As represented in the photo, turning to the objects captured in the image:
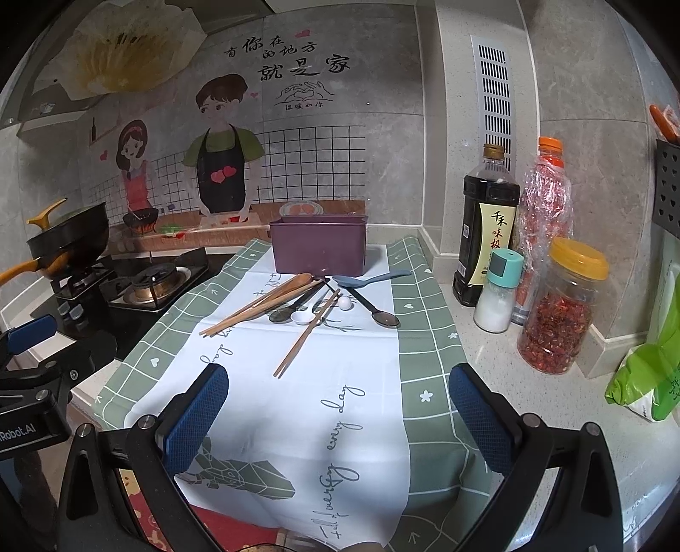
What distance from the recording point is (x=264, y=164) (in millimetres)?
603

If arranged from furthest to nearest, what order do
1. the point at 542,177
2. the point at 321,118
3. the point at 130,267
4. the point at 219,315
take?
1. the point at 130,267
2. the point at 321,118
3. the point at 219,315
4. the point at 542,177

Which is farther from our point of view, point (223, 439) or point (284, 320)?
point (284, 320)

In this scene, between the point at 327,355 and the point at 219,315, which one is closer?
the point at 327,355

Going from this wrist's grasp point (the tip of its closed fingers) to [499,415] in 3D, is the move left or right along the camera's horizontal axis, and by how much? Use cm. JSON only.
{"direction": "right", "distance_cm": 5.1}

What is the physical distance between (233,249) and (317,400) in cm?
56.4

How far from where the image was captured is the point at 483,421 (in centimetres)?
7.3

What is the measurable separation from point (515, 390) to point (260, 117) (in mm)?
755

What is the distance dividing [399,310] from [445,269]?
0.465 ft

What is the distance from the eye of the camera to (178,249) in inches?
28.82

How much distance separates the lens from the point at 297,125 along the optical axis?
1.795 ft

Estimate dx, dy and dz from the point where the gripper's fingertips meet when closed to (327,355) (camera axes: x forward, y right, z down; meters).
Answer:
(0.184, -0.015, 0.046)

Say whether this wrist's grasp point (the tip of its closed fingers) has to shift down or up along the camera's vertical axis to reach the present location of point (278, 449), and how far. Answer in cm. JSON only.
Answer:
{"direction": "down", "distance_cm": 10.2}

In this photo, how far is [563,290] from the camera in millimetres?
221

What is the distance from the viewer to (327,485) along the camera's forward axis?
0.525ft

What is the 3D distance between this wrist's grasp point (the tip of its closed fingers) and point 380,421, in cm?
14.0

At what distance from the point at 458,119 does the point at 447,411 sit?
43.7 cm

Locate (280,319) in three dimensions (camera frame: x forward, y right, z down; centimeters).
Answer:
(38.2, -8.8, 4.7)

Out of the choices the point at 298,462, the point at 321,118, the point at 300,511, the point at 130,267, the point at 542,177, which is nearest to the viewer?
the point at 300,511

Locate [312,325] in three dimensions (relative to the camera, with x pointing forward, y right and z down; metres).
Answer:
(0.360, -0.037, 0.052)

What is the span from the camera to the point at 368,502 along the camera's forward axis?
14.8cm

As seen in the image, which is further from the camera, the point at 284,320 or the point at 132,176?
the point at 132,176

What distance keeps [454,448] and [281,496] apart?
0.476 feet

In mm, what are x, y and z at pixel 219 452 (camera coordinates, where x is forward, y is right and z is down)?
(182, -107, 146)

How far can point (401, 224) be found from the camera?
0.64 metres

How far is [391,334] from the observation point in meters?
0.34

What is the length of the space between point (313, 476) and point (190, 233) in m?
0.77
